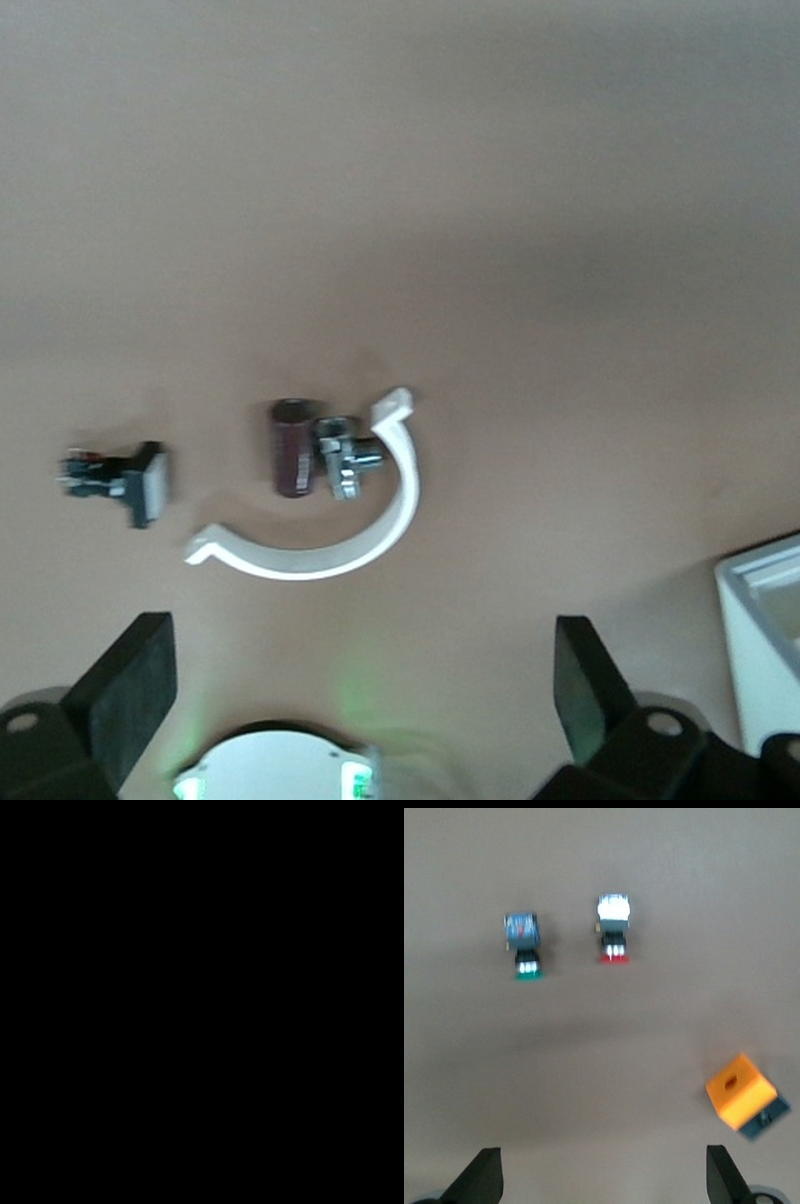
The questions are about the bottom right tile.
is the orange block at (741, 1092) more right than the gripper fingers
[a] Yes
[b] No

a

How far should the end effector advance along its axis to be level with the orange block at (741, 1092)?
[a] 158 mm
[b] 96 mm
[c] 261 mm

c

